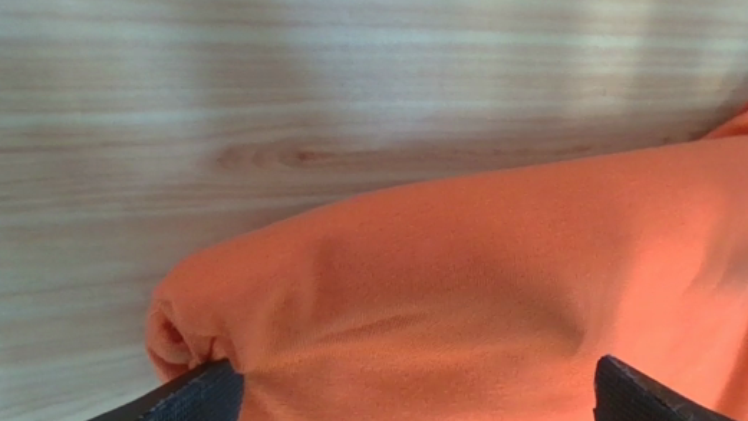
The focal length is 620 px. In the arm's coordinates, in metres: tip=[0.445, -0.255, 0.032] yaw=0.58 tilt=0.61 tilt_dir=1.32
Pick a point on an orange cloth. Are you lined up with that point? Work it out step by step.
Orange cloth: at (471, 344)
Where the gripper would land if lowered straight down: (414, 368)
Gap right in the picture ~ 0.014 m
Gap up in the picture ~ 0.005 m
Picture right, in the arm's axes = (cos(yaw), sin(yaw)) = (cos(0.58), sin(0.58)) = (0.836, 0.548)
Picture up, in the arm's axes = (-sin(yaw), cos(yaw)) = (-0.548, 0.836)
Move = gap right * picture right + gap up * picture up = 0.014 * (0.836, 0.548) + 0.005 * (-0.548, 0.836) = (0.009, 0.012) m
Target = tip + move = (0.445, -0.255) + (0.009, 0.012) = (0.454, -0.243) m
Length of the move = sqrt(0.009**2 + 0.012**2) = 0.015 m
Lined up (within 0.02 m)? 0.015 < 0.02, so yes
